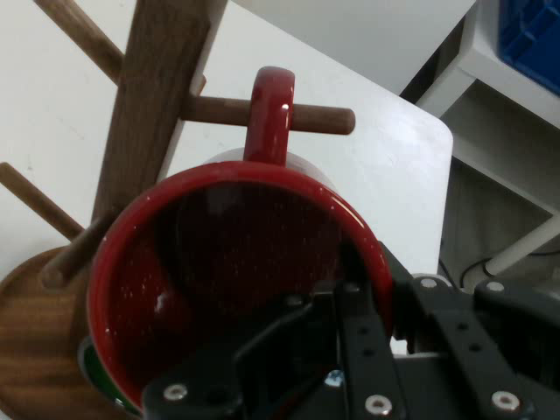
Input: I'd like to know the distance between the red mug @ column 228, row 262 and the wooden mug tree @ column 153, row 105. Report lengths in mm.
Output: 75 millimeters
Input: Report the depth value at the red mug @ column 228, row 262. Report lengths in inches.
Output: 8.8 inches
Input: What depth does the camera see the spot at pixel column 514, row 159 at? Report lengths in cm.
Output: 132.6 centimeters
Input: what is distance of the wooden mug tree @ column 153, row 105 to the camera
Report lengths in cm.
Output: 18.0 centimeters
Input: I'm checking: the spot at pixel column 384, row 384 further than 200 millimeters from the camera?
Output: No
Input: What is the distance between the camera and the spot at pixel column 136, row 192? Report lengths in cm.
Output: 20.7 centimeters
